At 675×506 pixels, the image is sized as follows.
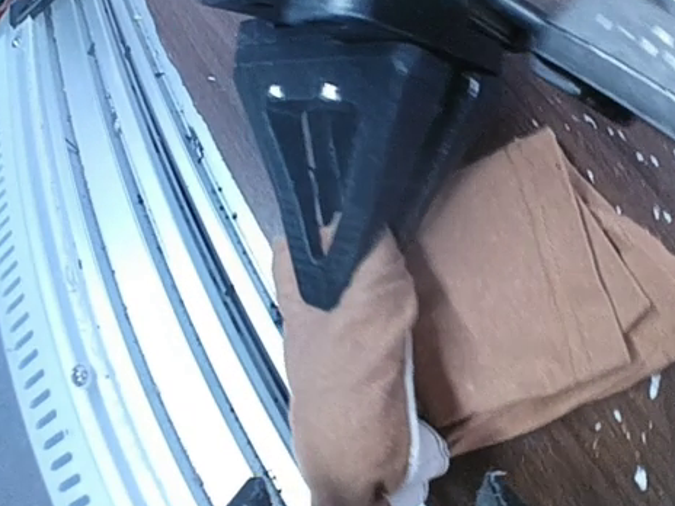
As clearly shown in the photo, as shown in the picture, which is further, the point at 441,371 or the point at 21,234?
the point at 21,234

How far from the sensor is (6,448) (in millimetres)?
207

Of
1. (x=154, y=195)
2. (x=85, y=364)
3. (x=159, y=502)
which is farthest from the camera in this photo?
(x=154, y=195)

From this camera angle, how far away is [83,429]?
0.196m

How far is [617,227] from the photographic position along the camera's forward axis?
144 millimetres

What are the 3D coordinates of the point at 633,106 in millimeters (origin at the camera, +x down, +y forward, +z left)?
(-27, 77, -54)

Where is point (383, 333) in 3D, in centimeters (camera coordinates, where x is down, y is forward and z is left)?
(2.2, 13.0, -1.2)

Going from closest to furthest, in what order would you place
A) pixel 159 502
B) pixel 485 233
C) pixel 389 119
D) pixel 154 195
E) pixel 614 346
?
pixel 389 119 < pixel 614 346 < pixel 485 233 < pixel 159 502 < pixel 154 195

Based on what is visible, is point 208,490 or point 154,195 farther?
point 154,195

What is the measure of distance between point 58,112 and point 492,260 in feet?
0.872

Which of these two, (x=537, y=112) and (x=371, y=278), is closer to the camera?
(x=371, y=278)

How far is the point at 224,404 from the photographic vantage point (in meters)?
0.185

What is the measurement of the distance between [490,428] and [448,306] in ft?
0.139

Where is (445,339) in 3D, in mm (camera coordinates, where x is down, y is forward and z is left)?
(28, 153, -34)

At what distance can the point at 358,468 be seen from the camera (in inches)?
4.85

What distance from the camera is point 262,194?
0.675ft

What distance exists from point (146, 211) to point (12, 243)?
0.324ft

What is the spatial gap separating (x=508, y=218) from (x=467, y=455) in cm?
8.1

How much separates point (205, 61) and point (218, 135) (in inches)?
1.99

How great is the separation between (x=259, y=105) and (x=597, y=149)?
0.415 feet

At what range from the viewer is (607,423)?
0.143 m

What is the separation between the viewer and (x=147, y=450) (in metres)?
0.186

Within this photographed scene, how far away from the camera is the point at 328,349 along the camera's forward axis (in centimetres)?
13.7
